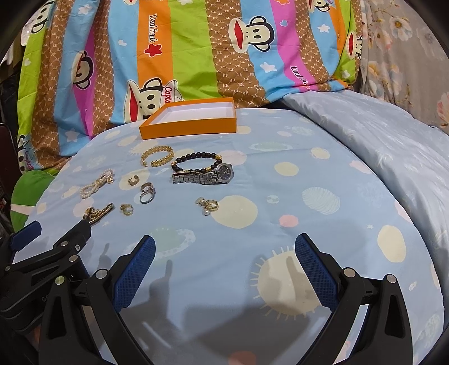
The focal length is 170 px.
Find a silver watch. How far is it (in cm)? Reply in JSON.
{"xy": [222, 174], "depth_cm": 21.9}
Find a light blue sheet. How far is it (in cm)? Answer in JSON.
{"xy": [225, 289], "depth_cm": 12.1}
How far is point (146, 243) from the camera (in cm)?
9.6
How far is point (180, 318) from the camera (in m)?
0.10
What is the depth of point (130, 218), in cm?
18.0
